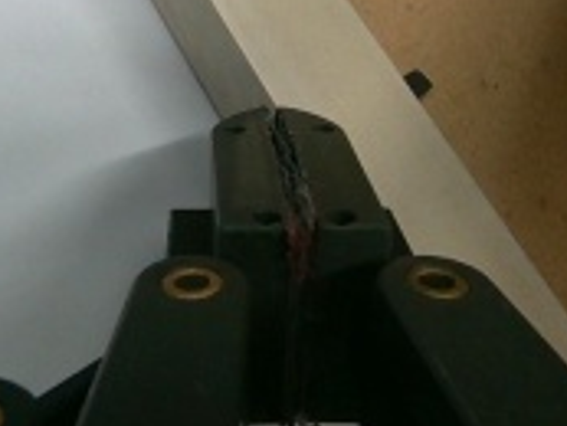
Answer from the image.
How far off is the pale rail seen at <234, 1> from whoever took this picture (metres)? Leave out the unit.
0.112

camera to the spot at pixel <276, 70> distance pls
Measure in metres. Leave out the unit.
0.109

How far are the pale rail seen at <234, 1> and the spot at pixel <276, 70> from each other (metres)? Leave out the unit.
0.014

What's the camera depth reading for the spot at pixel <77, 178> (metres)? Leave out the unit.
0.118

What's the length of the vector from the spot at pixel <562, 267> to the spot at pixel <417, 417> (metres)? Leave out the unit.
0.081

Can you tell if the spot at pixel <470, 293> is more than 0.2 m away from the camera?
no

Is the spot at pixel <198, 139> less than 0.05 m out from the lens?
no

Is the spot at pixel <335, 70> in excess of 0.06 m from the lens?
yes

